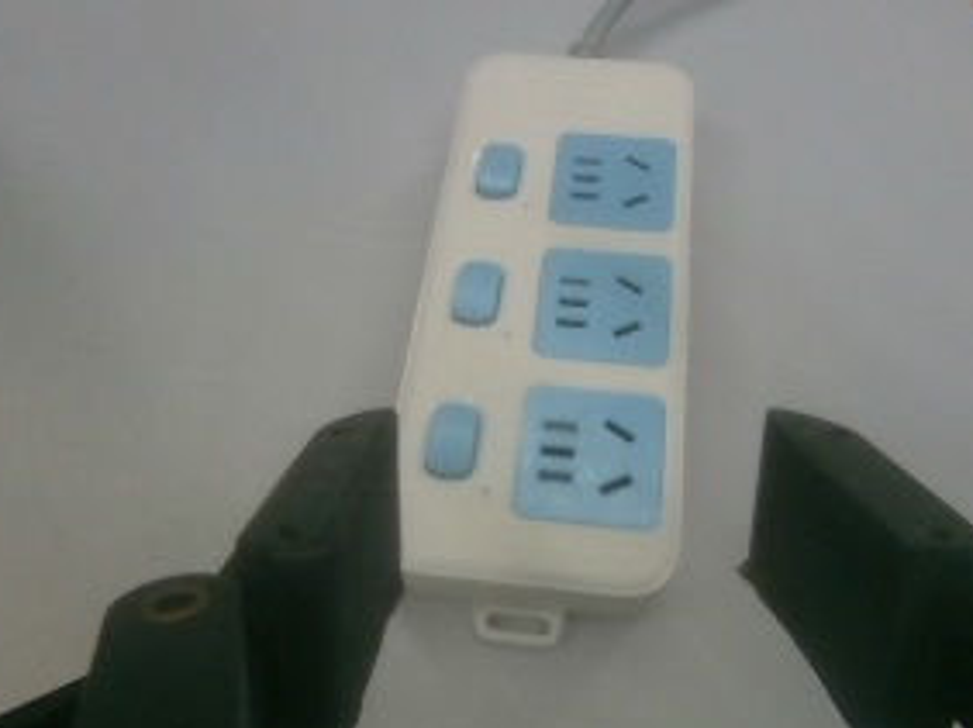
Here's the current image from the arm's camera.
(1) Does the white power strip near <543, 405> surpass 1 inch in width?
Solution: Yes
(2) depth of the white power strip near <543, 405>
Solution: 7.3 inches
